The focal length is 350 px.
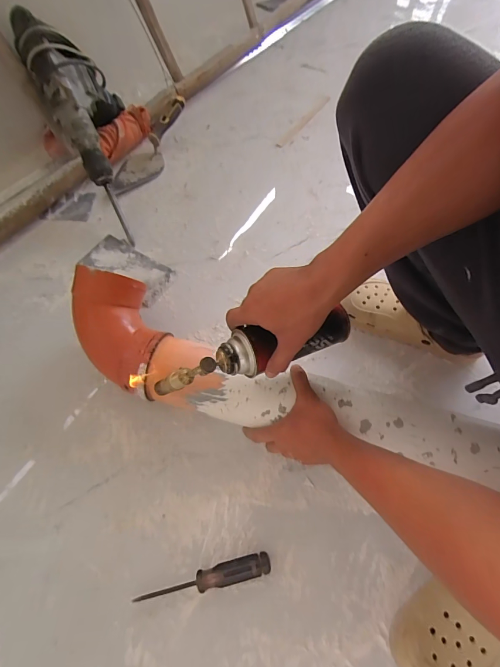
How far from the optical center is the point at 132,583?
0.504 meters

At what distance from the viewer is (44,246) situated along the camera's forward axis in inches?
30.70

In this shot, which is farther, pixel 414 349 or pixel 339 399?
pixel 414 349

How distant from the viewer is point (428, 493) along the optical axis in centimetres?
30.1

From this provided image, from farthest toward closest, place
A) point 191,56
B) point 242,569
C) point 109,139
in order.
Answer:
point 191,56, point 109,139, point 242,569

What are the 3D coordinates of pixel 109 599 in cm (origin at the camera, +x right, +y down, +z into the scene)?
(-19.4, 36.9, 49.4)

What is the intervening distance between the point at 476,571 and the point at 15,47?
111.6 cm

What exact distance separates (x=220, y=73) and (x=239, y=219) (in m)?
0.580

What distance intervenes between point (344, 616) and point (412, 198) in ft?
1.744

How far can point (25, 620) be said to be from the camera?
0.483m

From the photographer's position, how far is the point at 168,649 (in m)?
0.468

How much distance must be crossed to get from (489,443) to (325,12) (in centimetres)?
162.4

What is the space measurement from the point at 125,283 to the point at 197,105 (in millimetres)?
702

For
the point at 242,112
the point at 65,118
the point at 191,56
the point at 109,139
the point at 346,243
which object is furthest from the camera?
the point at 191,56

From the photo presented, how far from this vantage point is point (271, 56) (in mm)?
1168

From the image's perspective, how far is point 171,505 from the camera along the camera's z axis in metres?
0.547

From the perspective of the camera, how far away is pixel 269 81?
107.7cm

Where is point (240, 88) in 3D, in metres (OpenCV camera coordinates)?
(-0.027, -0.738, 1.058)

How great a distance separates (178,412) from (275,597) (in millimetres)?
308

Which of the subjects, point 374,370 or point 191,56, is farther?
point 191,56

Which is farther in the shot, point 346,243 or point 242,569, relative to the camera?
point 242,569

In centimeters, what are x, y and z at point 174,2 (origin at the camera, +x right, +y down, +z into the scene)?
(-21.7, -96.3, 103.0)

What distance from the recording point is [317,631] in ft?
1.518
